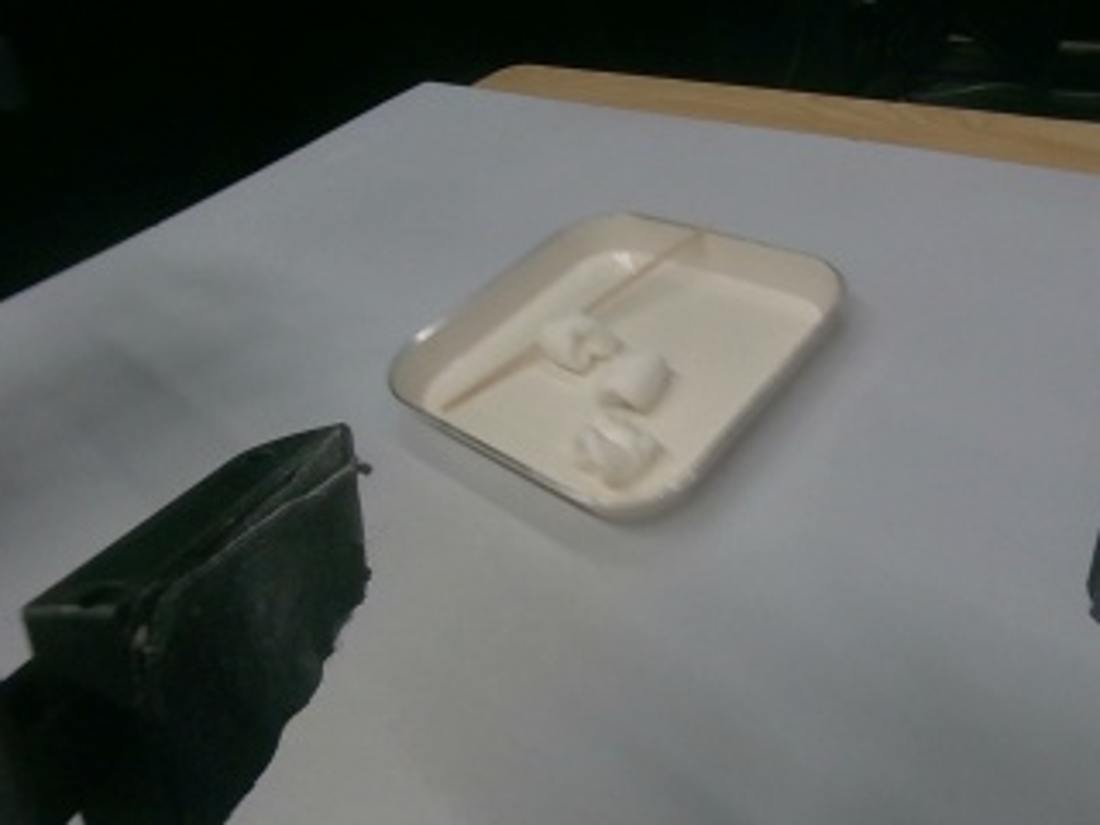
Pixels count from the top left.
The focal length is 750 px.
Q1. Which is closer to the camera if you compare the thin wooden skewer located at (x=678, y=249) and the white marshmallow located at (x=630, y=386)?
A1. the white marshmallow

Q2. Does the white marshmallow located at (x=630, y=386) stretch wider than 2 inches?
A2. no

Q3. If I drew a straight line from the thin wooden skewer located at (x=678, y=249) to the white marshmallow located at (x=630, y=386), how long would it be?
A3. 3.7 inches

